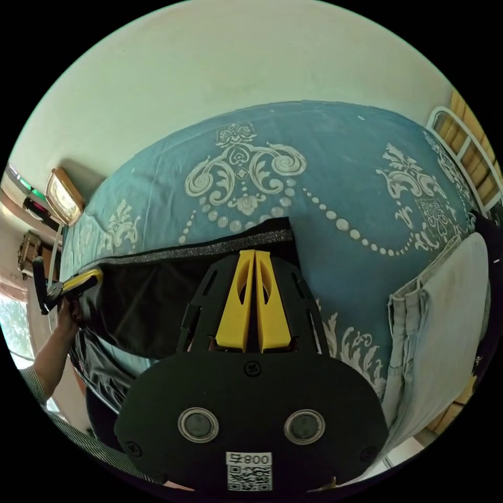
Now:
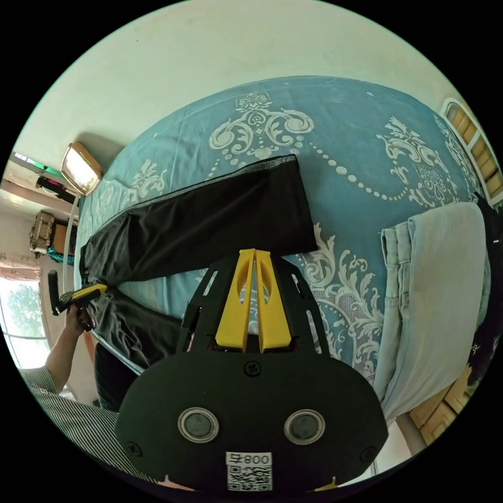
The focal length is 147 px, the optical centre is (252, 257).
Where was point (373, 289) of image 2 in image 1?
[377, 361]
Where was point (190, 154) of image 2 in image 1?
[165, 200]
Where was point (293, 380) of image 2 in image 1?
on the gripper
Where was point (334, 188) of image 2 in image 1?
[334, 251]
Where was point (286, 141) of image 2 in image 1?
[274, 187]
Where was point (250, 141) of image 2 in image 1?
[232, 187]
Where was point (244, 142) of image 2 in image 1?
[224, 188]
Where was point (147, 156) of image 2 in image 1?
[123, 196]
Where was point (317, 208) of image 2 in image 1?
[315, 281]
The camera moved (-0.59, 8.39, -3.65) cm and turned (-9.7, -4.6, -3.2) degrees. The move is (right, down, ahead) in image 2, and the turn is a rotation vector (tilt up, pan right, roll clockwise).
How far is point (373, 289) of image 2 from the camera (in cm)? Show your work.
Same point in image 1: (377, 361)
Lens distortion: too large to triangulate
Depth ~ 17.9 cm
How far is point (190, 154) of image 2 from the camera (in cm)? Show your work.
Same point in image 1: (165, 200)
Lens distortion: too large to triangulate
Depth ~ 31.6 cm
